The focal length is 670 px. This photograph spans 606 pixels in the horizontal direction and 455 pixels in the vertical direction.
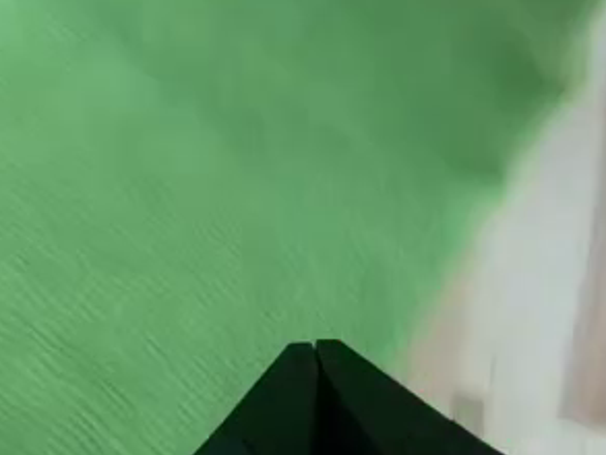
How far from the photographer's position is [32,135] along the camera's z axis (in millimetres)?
148

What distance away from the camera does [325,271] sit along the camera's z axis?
0.525ft

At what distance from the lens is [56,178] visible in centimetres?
14.7

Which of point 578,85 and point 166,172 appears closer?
point 166,172

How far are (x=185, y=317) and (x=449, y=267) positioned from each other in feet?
0.222

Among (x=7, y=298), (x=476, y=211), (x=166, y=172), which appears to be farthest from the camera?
(x=476, y=211)

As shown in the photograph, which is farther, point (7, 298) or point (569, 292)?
point (569, 292)

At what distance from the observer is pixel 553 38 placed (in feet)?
0.657

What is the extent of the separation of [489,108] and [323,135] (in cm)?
4.9

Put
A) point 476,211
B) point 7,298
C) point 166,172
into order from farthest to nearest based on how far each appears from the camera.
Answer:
1. point 476,211
2. point 166,172
3. point 7,298

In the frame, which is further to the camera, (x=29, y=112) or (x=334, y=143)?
(x=334, y=143)

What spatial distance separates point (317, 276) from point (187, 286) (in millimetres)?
31

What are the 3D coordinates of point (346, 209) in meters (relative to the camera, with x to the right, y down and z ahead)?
(0.010, -0.004, 0.166)

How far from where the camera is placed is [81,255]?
144mm

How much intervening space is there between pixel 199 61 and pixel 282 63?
2.1 centimetres

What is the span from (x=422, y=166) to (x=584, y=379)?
6.7 centimetres

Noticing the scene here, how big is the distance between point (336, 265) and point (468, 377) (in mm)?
42

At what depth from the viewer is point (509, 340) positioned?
0.170 metres

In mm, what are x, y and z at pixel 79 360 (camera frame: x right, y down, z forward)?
(-46, 28, 134)

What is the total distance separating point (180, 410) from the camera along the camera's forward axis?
0.138 meters

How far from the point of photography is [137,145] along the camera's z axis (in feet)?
0.509

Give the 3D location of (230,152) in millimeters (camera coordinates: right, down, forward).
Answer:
(-18, -18, 161)

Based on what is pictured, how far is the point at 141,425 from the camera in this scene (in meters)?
0.134
